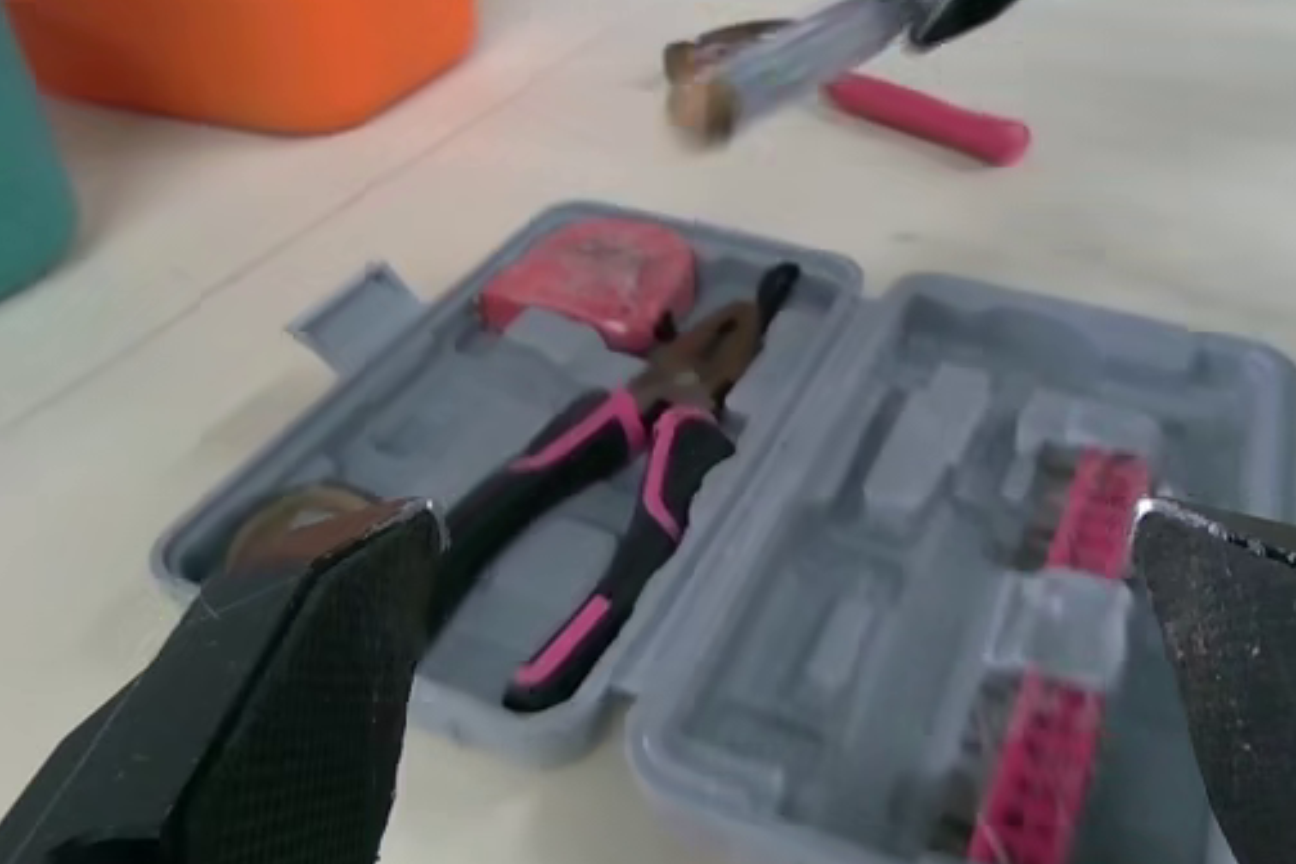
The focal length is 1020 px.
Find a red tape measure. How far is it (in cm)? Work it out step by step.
Location: (595, 271)
Edges: (513, 264), (693, 298)
Size in pixels = √((693 - 513)² + (298 - 264)²) = 183 px
True size ≈ 6.0 cm
Distance = focal length × true size / size in pixels = 1020 × 6.0 / 183 = 33.4 cm
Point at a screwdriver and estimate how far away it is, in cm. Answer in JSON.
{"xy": [788, 45], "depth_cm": 18.8}
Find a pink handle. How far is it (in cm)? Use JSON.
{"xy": [932, 122], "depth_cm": 43.8}
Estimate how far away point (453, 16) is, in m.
0.502
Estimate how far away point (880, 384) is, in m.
0.290
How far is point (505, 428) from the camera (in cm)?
28.9
